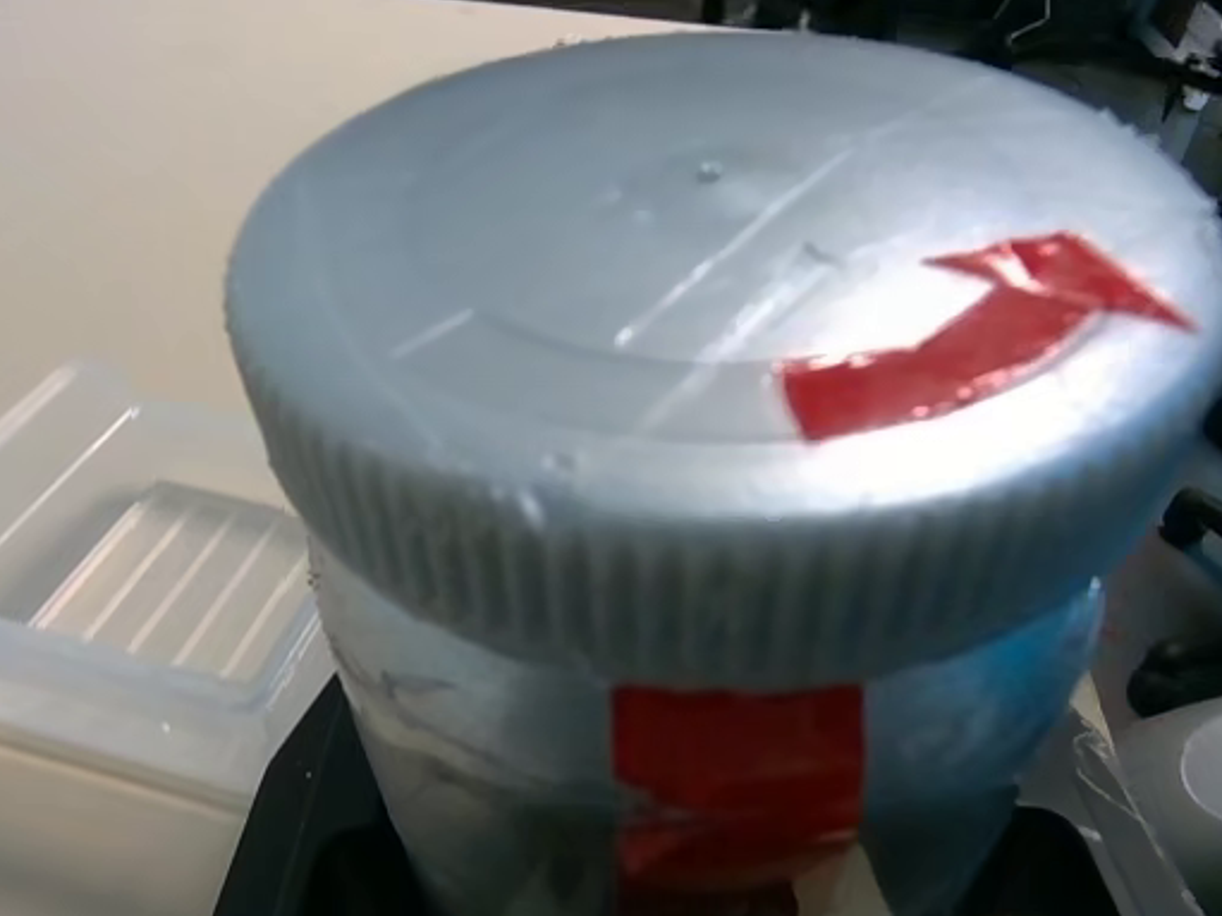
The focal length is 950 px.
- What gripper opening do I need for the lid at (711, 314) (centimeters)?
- roughly 5.8 centimeters
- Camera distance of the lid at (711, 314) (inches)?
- roughly 2.2 inches
